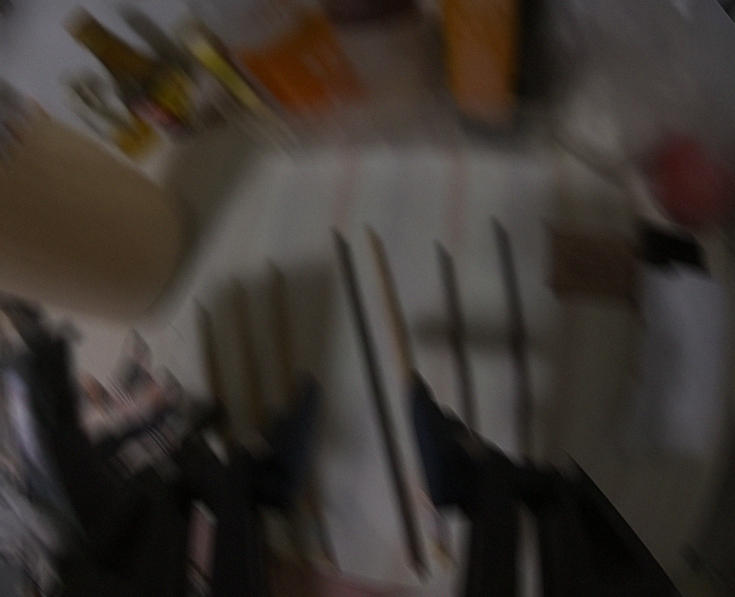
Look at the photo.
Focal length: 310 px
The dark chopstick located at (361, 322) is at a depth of 199 millimeters.
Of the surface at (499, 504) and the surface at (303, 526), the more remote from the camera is the surface at (303, 526).
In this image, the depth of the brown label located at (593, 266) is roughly 165 millimeters.
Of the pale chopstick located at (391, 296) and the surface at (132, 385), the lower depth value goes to the pale chopstick located at (391, 296).
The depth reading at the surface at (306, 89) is 190 millimeters.
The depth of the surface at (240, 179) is 256 millimeters.
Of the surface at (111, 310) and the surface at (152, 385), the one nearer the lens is the surface at (111, 310).
